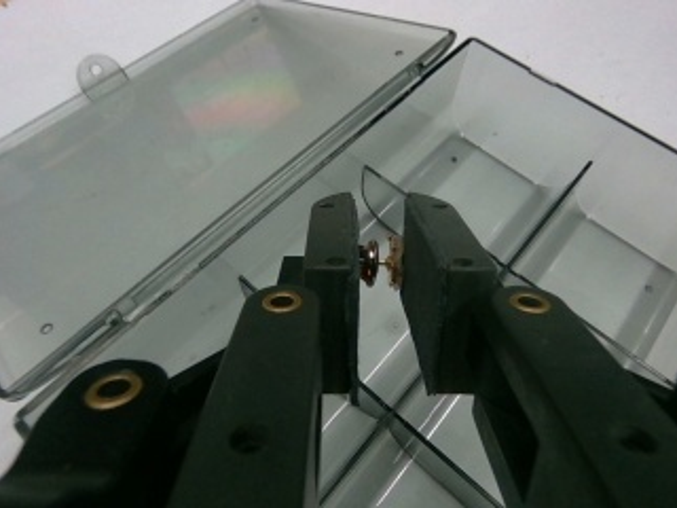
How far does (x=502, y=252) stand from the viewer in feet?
0.58

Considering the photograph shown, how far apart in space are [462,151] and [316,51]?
0.09m

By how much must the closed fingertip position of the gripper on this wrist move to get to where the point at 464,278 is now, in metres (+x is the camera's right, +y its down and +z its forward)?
(0.010, 0.002, -0.032)

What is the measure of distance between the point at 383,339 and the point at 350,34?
16.7 centimetres

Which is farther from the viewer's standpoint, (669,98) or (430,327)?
(669,98)

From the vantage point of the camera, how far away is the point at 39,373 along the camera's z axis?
10.7cm

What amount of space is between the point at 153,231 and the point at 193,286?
2.21 inches

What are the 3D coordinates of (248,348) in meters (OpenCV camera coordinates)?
(-0.013, 0.014, 0.067)

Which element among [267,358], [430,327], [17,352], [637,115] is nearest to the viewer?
[267,358]

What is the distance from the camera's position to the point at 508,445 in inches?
2.75

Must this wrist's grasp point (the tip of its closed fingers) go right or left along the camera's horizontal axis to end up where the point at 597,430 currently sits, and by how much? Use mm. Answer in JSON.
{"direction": "right", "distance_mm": 18}

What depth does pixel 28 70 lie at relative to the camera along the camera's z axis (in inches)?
8.69

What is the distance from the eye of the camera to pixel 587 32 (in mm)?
247

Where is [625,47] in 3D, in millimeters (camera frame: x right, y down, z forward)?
(154, -111, 243)

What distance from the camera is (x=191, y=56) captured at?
0.23 m

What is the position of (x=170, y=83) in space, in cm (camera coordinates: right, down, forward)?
(-7.9, -8.0, 21.6)

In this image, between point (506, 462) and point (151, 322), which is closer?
point (506, 462)

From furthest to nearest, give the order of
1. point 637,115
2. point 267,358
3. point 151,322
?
point 637,115
point 151,322
point 267,358

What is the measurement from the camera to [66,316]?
0.16 m

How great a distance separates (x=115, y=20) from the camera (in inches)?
9.48

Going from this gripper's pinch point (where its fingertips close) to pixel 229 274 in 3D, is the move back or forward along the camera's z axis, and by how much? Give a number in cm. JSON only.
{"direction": "forward", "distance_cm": 3.0}

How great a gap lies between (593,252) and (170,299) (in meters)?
0.16

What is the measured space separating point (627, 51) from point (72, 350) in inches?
11.23

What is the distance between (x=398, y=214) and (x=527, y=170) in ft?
0.20

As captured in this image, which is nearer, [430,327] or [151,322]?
[430,327]

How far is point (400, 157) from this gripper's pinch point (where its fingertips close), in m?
0.09

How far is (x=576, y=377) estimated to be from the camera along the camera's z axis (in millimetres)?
59
